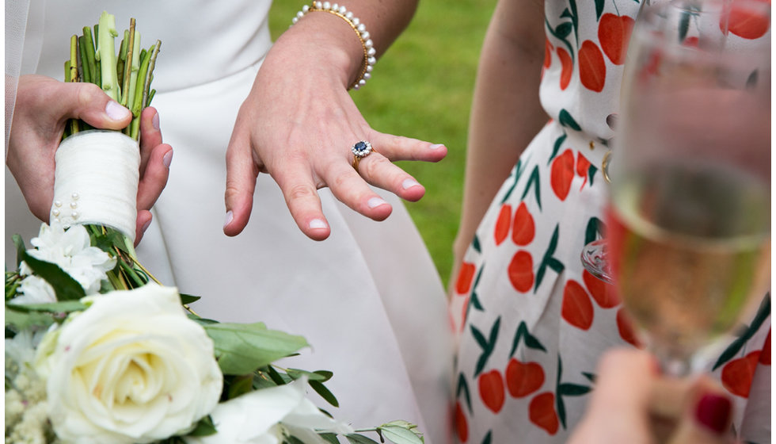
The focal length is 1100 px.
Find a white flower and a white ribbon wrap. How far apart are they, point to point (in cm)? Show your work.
White flower: pixel (71, 254), depth ≈ 86.8 cm
White ribbon wrap: pixel (97, 181), depth ≈ 100.9 cm
Gap across the image ≈ 6.6 cm
Depth gap = 100.9 - 86.8 = 14.1 cm
Straight-line distance = √(gap across the image² + depth gap²) = √(6.6² + 14.1²) = 15.6 cm
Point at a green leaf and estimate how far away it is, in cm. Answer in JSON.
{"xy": [250, 346], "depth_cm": 79.6}
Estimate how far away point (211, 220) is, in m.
1.262
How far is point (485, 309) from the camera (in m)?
1.496
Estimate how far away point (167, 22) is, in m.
1.251
